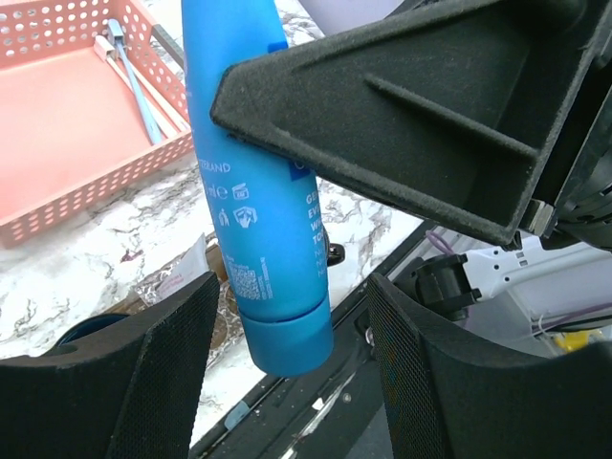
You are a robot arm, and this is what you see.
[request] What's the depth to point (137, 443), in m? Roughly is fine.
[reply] Somewhere near 0.08 meters.
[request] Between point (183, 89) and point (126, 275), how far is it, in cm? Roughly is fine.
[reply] Roughly 26 centimeters.
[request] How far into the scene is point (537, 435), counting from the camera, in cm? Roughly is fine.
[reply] Around 4 centimeters.
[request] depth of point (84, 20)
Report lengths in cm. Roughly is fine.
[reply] That's 46 centimeters.
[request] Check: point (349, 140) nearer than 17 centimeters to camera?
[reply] yes
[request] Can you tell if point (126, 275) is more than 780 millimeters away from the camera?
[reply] no
